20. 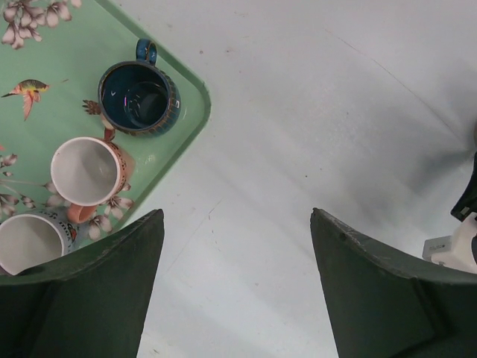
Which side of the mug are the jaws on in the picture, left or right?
Right
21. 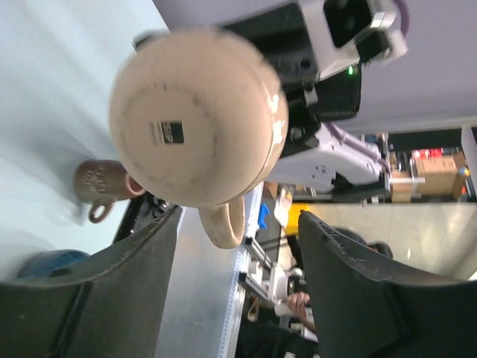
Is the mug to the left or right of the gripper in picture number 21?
Left
